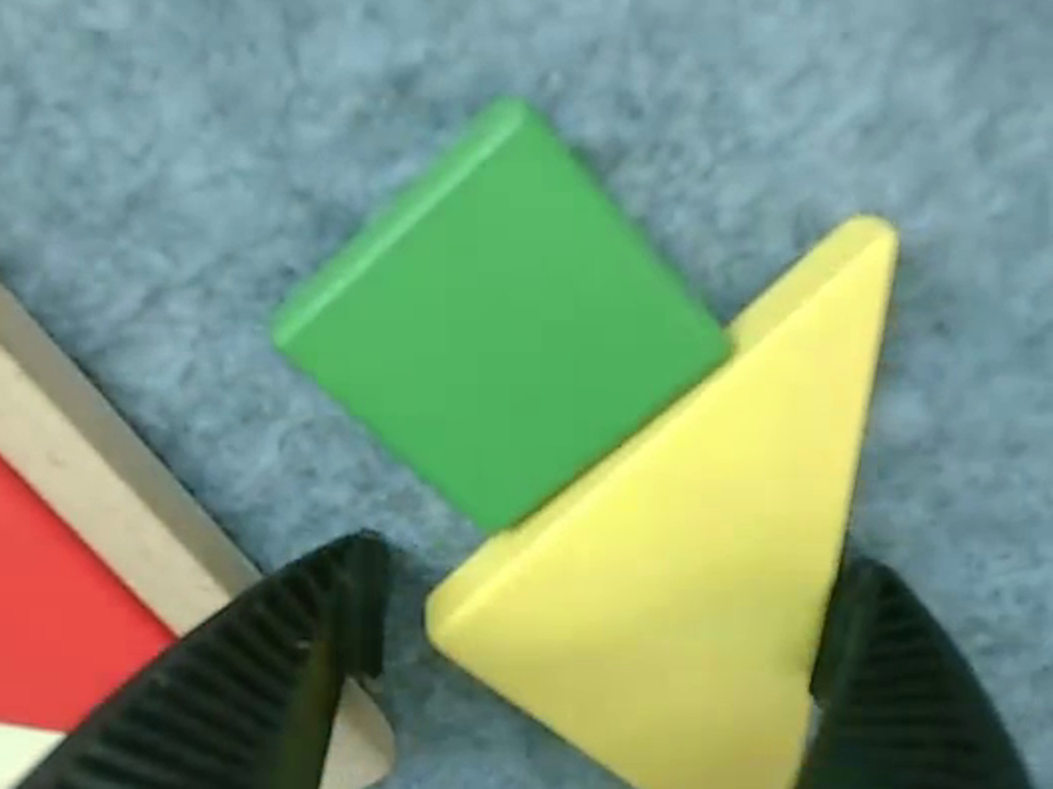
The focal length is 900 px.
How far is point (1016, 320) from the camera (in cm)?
10.2
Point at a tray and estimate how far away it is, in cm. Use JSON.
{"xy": [34, 434], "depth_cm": 9.8}
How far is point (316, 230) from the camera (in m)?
0.098
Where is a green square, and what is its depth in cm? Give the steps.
Pixel: (504, 314)
Endpoints: (384, 444), (624, 216)
Span in the image = √((624 − 384)² + (444 − 216)²) = 331 px
Real span ≈ 3.5 cm
Distance from the camera = focal length × real span ÷ span in the image = 900 × 3.5 ÷ 331 = 9.5 cm
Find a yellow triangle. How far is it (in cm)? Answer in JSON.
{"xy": [694, 574], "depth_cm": 10.5}
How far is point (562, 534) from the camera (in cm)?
10.3
